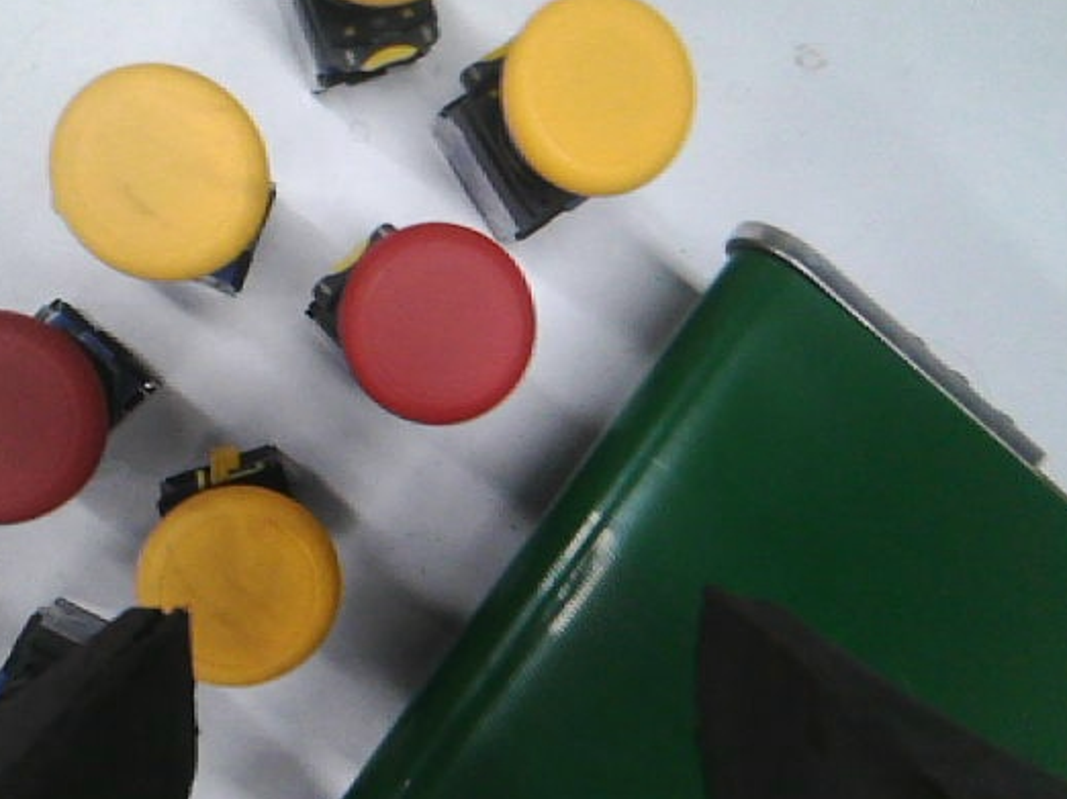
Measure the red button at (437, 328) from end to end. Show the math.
Actual size ≈ 3.8 cm
Endpoints: (437, 223), (437, 421)
Apparent size = 421 - 223 = 198 px
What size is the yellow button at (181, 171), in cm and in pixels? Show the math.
Actual size ≈ 3.8 cm
Endpoints: (52, 171), (268, 171)
Apparent size = 268 - 52 = 216 px
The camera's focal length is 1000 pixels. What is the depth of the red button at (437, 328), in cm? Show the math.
Distance from the camera = focal length × actual size / apparent size = 1000 × 3.8 / 198 = 19.2 cm
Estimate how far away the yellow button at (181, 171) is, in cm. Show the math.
Distance from the camera = focal length × actual size / apparent size = 1000 × 3.8 / 216 = 17.6 cm
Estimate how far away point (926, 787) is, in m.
0.075
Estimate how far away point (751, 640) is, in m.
0.109
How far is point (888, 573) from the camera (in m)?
0.219
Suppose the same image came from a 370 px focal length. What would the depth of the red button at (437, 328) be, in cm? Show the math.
Distance from the camera = focal length × actual size / apparent size = 370 × 3.8 / 198 = 7.1 cm
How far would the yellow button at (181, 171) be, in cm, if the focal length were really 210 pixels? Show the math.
Distance from the camera = focal length × actual size / apparent size = 210 × 3.8 / 216 = 3.7 cm
